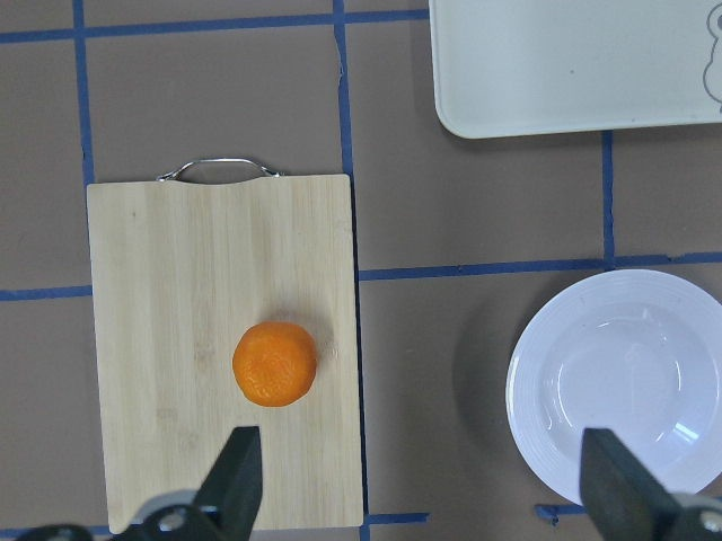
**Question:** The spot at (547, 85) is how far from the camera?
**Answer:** 477 mm

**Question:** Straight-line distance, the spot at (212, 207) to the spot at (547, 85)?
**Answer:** 327 mm

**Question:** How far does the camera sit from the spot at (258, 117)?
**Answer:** 484 mm

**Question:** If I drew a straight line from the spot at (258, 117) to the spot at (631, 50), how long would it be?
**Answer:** 347 mm

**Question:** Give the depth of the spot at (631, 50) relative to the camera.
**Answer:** 475 mm

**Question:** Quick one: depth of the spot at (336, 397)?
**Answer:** 492 mm

